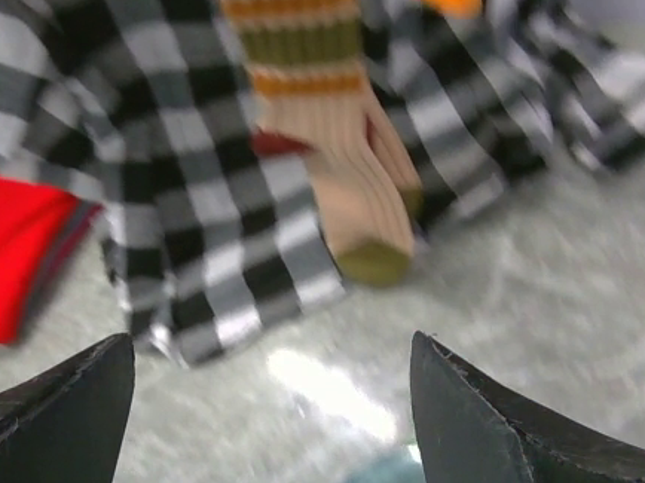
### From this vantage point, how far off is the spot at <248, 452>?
0.448 meters

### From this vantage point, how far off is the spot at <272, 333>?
0.500 meters

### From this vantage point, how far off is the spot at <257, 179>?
0.581 meters

